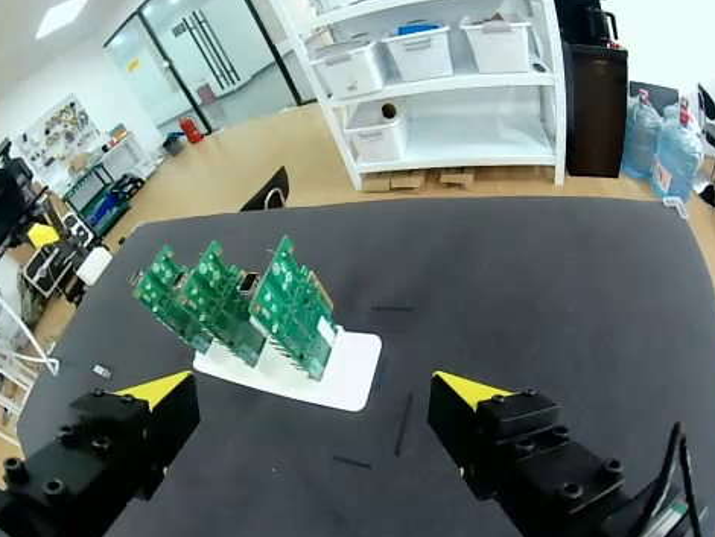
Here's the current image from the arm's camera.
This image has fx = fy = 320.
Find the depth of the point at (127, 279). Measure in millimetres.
575 millimetres

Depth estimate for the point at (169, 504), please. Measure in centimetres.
23.5 centimetres

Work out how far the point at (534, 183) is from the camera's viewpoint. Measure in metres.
1.406 metres

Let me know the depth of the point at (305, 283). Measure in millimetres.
242 millimetres

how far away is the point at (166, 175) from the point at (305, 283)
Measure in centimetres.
419.9 centimetres

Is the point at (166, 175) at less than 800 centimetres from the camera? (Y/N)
Y

